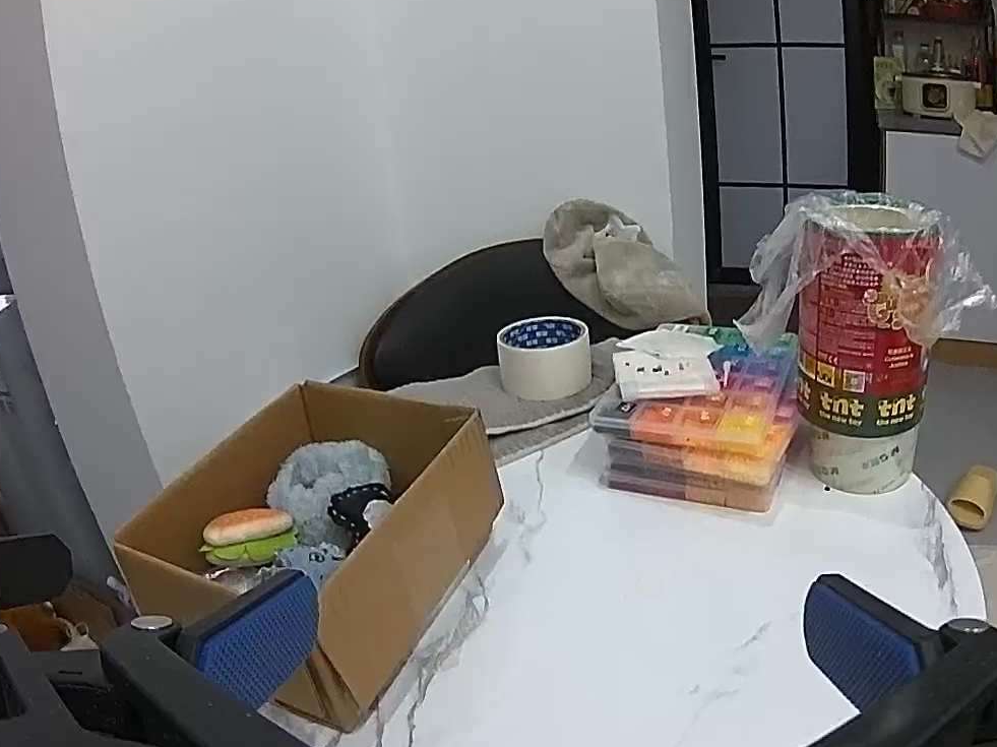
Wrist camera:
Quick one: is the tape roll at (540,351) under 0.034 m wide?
no

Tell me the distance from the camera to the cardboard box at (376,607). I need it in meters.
It's roughly 0.378 m from the lens.

